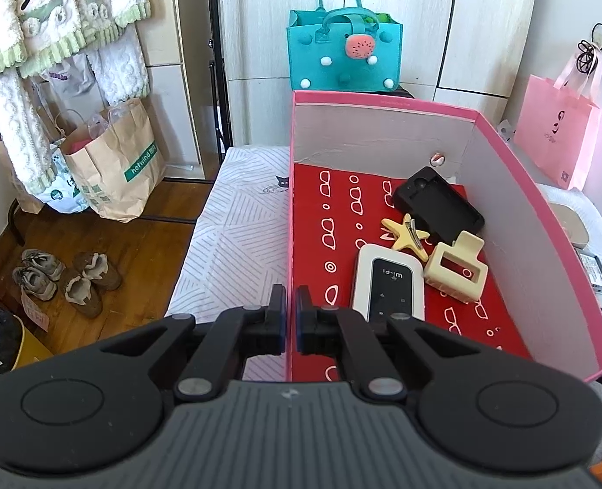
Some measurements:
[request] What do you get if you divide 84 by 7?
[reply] Dividing 84 by 7 gives 12.
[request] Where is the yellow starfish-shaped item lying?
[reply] It is on the red patterned lining inside the open pink-edged box.
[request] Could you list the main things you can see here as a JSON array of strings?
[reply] ["pink-edged box", "black phone-shaped item", "white device with a black face", "yellow starfish-shaped item", "cream hair claw clip", "teal bag", "pink bag", "brown paper bag", "shoes", "hanging clothes"]
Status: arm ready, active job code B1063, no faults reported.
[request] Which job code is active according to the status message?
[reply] B1063
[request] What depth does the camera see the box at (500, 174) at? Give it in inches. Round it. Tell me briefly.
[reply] In camera coordinates, the box at (500, 174) has a depth of 11 inches.
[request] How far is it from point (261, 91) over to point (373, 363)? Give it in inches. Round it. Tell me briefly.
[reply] From point (261, 91) to point (373, 363) it is 41 inches.
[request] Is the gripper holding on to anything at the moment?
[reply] It doesn't appear to be holding anything.
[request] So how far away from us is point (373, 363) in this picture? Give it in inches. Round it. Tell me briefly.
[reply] Seen from the camera, point (373, 363) lies at a depth of 3 inches.
